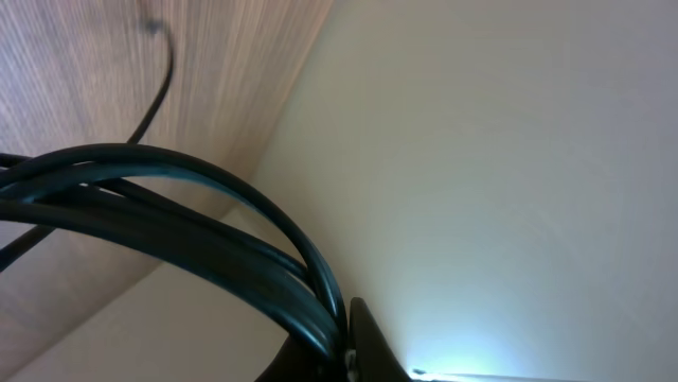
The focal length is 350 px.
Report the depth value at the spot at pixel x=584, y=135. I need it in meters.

0.376 meters

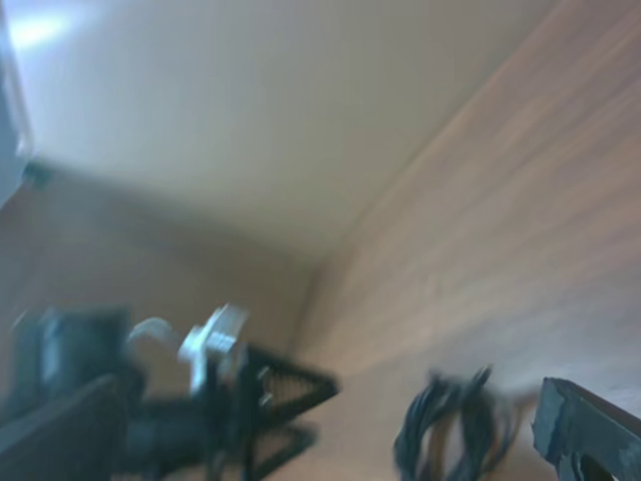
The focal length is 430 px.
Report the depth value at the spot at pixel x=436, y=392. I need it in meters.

0.379 meters

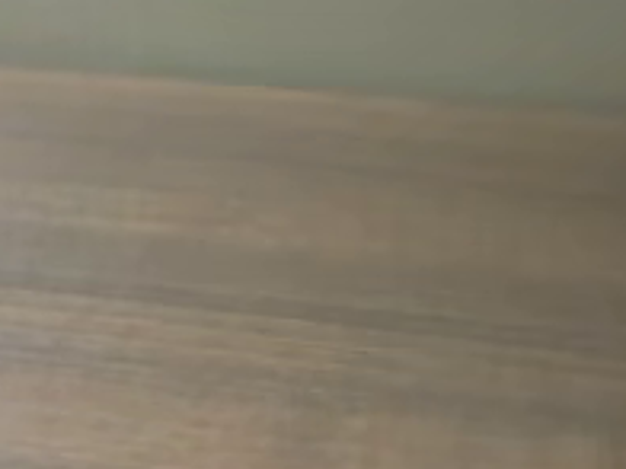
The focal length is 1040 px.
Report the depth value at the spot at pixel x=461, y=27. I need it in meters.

0.602 meters

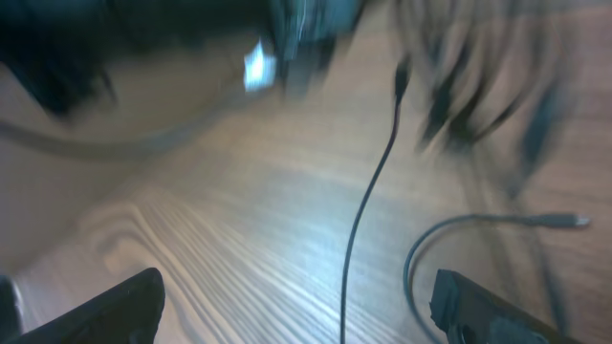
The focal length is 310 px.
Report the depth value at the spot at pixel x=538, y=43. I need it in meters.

0.414 meters

